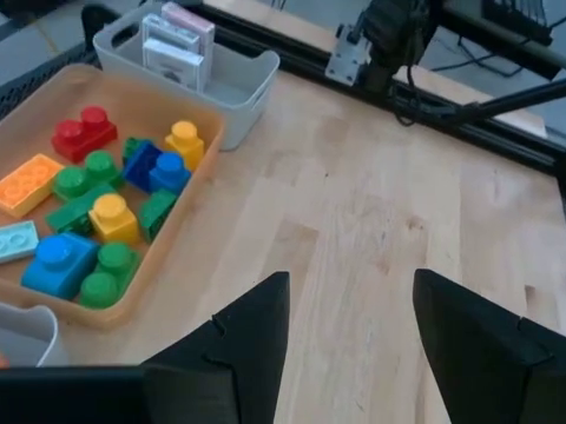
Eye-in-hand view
the flat orange brick fingertip range: 16in
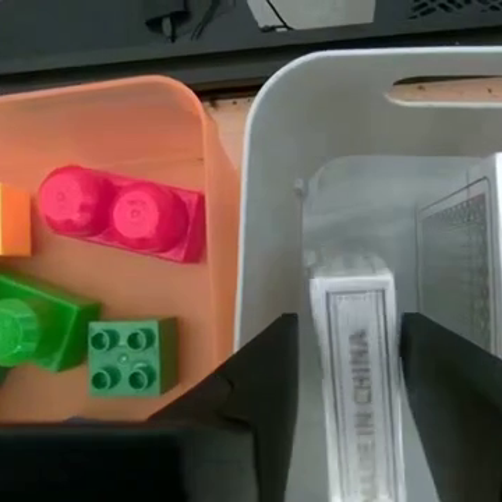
the grey bin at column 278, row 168 fingertip range: 3in
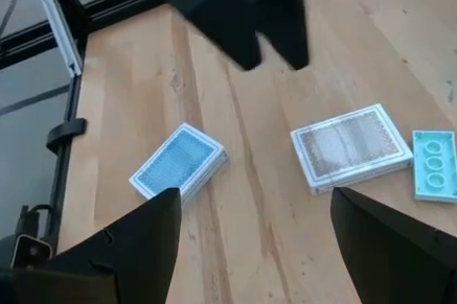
the blue card pack fingertip range: 10in
